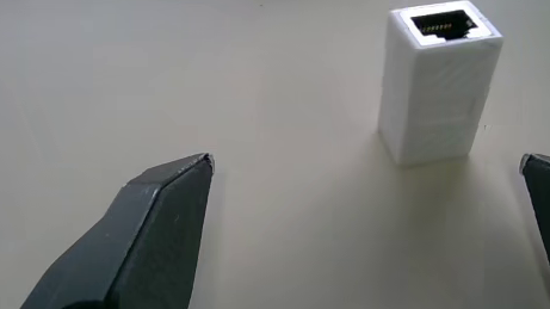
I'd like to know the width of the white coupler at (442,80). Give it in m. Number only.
0.025
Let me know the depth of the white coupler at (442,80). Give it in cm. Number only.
10.2
